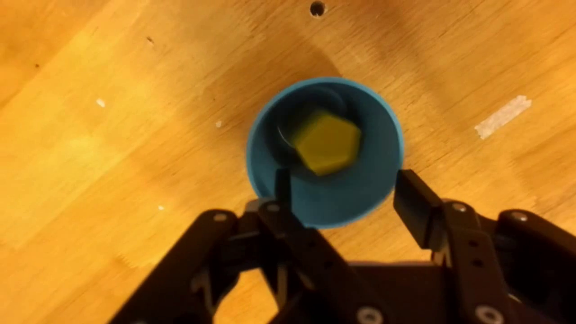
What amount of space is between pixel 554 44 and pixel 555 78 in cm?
2.4

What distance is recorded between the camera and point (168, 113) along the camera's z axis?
250 millimetres

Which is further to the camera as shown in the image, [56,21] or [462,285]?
[56,21]

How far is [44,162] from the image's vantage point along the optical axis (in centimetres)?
26.1

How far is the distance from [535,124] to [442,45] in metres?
0.094

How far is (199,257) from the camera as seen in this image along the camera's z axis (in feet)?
0.310

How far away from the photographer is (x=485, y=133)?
0.811 feet

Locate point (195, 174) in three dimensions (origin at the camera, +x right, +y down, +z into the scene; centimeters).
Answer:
(-7.5, 0.9, 26.5)

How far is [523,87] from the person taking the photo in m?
0.237

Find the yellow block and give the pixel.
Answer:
[328, 143]

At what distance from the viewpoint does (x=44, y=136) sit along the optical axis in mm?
254

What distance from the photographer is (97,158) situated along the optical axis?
0.261 metres

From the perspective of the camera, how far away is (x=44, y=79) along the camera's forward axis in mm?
240

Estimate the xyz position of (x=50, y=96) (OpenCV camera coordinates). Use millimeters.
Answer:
(-177, -50, 245)

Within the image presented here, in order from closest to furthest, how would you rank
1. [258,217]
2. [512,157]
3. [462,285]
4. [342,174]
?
[462,285]
[258,217]
[342,174]
[512,157]

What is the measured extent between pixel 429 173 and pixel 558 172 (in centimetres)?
10.1

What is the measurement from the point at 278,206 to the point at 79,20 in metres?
0.210

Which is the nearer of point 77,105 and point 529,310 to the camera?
point 529,310
